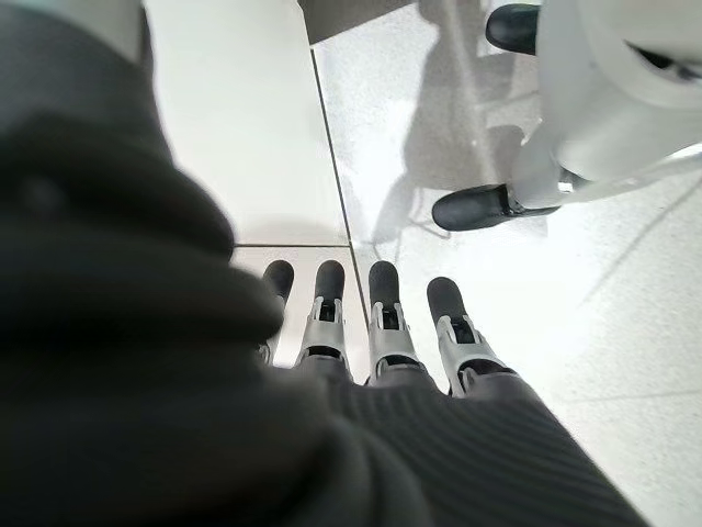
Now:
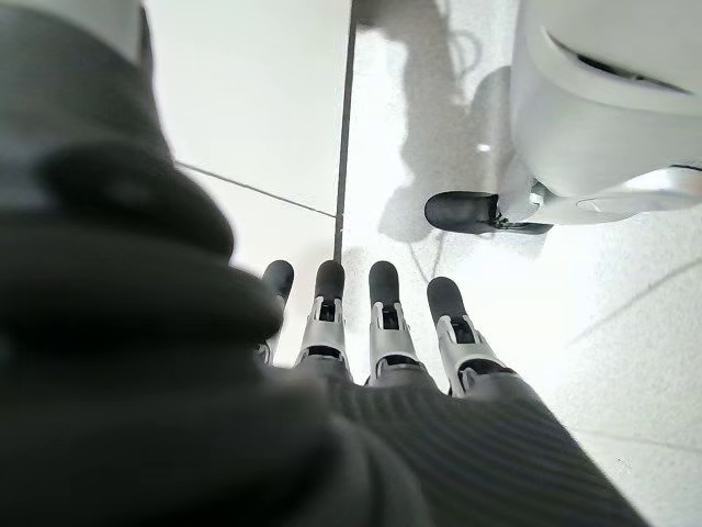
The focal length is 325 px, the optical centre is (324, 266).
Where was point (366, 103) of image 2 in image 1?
[346, 128]
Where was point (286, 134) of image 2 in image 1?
[290, 180]
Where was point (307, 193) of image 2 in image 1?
[320, 231]
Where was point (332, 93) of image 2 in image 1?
[315, 128]
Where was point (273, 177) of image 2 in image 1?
[289, 226]
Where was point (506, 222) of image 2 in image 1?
[522, 210]
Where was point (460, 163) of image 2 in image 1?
[454, 162]
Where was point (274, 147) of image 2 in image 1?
[283, 196]
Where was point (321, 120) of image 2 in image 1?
[313, 156]
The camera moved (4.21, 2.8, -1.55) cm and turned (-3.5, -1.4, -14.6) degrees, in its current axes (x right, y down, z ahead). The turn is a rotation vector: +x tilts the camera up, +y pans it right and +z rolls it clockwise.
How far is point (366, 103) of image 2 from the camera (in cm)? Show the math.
Match in image 1: (346, 128)
Lens distortion: small
Without the rotation = (346, 128) rotated by (3.5, 1.4, 14.6) degrees = (392, 115)
Parallax in x = 392 - 366 = 26 px
Pixels from centre = 392 - 324 = 68 px
Depth = (focal length * move right - pixels from centre * move ahead) / parallax = (325 * 4.21 - 68 * (-1.55)) / 26 = (1368.25 - (-105.4)) / 26 = 1473.65 / 26 = 56.7 cm
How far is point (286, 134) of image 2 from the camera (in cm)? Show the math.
Match in image 1: (290, 180)
Lens distortion: small
Without the rotation = (290, 180) rotated by (3.5, 1.4, 14.6) degrees = (323, 154)
Parallax in x = 323 - 286 = 37 px
Pixels from centre = 323 - 324 = -1 px
Depth = (focal length * move right - pixels from centre * move ahead) / parallax = (325 * 4.21 - (-1) * (-1.55)) / 37 = (1368.25 - 1.55) / 37 = 1366.7 / 37 = 36.9 cm
